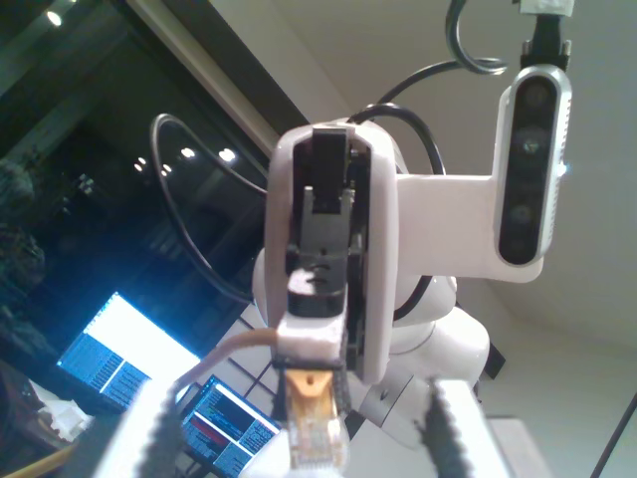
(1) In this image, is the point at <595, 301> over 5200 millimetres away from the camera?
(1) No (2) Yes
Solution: (1) No
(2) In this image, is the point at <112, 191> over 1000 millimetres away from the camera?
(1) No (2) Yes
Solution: (2) Yes
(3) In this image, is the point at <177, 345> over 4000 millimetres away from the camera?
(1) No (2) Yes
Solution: (1) No
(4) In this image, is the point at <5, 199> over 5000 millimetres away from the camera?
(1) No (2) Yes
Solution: (1) No
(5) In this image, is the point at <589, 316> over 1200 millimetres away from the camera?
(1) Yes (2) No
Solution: (1) Yes
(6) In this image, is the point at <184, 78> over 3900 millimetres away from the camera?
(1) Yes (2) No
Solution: (2) No
